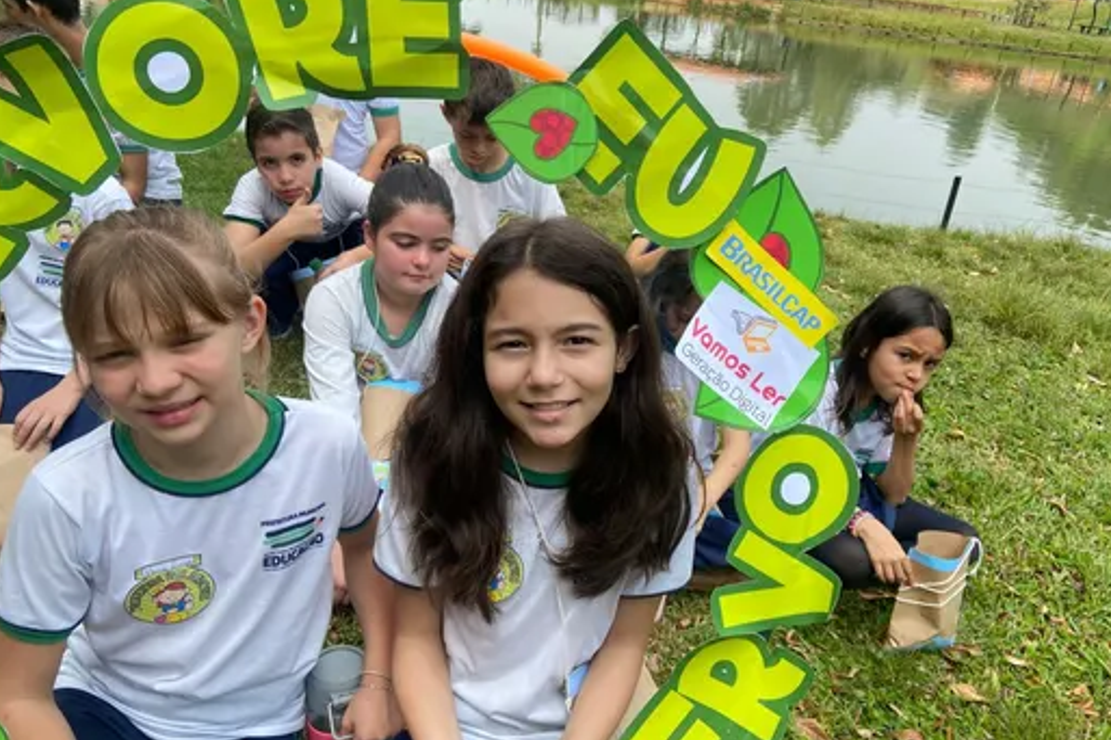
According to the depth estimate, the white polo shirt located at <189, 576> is 110 centimetres from the camera.
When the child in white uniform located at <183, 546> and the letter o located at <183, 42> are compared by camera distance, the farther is the child in white uniform.
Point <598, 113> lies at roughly 104 centimetres from the camera.
